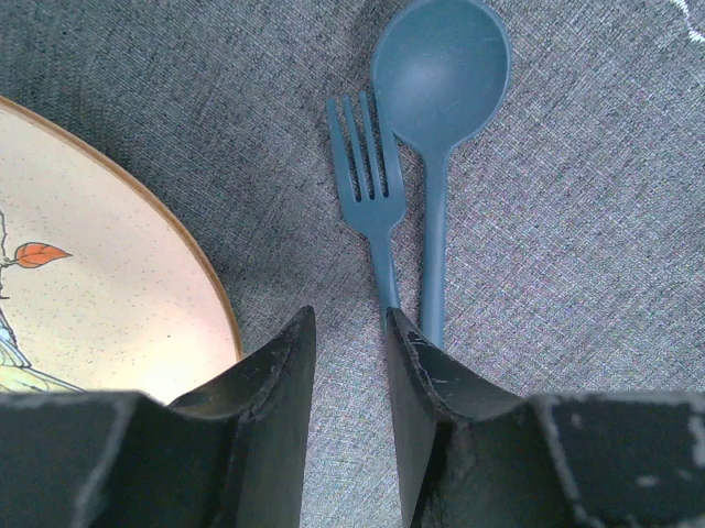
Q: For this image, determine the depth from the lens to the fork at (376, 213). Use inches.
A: 5.9 inches
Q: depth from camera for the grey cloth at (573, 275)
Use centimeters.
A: 15.8 centimeters
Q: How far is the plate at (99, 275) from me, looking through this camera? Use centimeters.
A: 15.3 centimeters
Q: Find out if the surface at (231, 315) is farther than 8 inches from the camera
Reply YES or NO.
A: NO
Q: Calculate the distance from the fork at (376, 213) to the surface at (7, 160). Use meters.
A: 0.119 meters
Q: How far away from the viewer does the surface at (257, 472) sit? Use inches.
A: 2.4 inches
